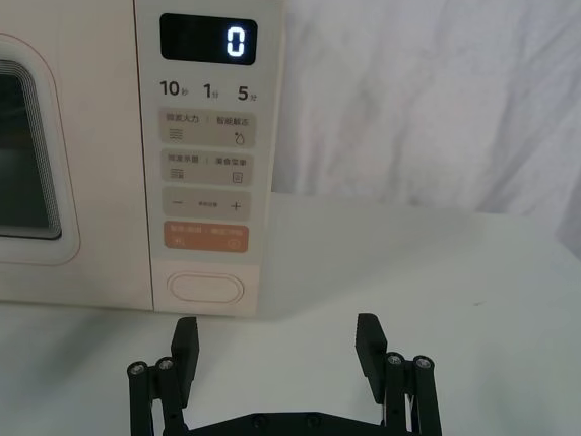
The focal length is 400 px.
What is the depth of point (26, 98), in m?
0.263
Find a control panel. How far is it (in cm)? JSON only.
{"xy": [206, 152], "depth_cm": 27.9}
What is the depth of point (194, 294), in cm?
34.3
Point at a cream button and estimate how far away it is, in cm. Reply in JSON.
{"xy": [204, 288], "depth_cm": 33.9}
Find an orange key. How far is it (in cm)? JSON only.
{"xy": [204, 239], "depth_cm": 31.5}
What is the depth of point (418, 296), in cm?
40.8
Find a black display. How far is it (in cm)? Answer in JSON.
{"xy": [207, 40], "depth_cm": 24.3}
